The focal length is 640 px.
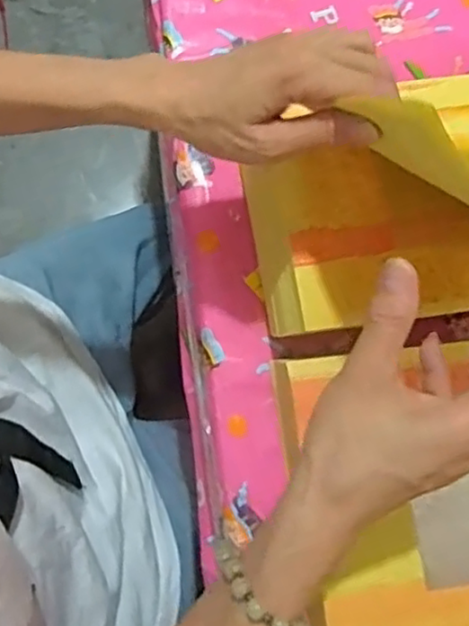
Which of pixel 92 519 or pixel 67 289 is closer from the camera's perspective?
pixel 92 519

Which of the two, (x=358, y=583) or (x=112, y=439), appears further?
(x=112, y=439)

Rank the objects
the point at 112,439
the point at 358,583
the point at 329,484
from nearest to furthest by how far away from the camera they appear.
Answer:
the point at 329,484
the point at 358,583
the point at 112,439

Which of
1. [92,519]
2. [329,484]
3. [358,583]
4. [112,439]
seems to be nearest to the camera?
[329,484]

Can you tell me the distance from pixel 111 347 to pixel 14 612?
1.061ft

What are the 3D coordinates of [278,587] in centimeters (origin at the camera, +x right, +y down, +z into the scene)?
(1.7, 11.6, 31.6)

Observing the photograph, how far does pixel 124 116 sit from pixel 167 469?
15.46 inches

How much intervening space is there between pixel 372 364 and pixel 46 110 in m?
0.213

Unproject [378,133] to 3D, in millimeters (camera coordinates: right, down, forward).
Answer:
(72, -91, 319)

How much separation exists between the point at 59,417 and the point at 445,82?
39.1 cm

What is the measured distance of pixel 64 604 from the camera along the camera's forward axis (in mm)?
496

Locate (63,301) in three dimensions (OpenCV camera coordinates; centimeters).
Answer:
(-17.1, -1.3, 63.7)

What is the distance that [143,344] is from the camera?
1.598 meters

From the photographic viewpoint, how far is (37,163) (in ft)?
3.987

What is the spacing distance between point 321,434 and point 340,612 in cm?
14.5

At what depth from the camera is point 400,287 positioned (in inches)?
12.33

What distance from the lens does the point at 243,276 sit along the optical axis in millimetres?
476

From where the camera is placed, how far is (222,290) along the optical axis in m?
0.474

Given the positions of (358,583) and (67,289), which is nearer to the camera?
(358,583)

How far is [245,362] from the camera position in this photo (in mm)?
465

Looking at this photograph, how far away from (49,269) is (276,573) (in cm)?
43.3

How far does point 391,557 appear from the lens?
0.417 meters

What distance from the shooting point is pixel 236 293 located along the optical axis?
474mm
